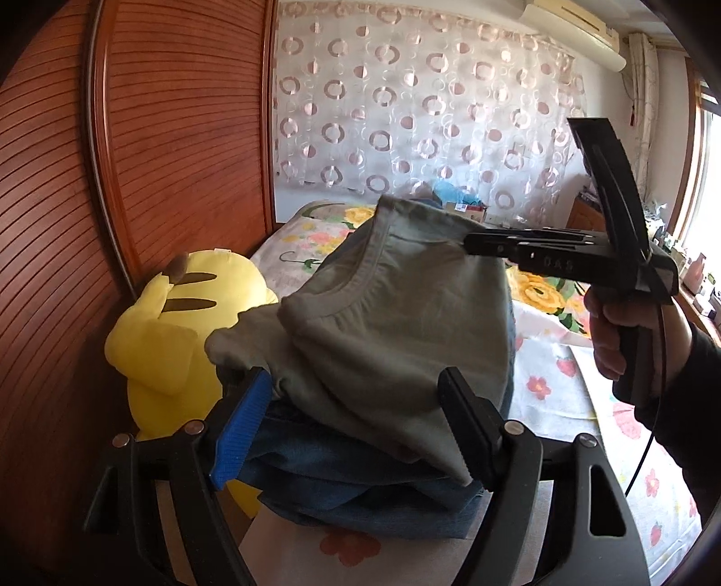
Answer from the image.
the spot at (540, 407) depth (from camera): 0.227 m
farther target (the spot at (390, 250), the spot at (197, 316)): the spot at (197, 316)
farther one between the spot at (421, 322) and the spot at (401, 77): the spot at (401, 77)
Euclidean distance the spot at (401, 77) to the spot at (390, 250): 1.708 m
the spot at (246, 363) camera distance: 0.112 m
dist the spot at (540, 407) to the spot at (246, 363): 0.275 m
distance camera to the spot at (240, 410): 0.080 m
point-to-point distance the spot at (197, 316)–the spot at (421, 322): 0.338 m
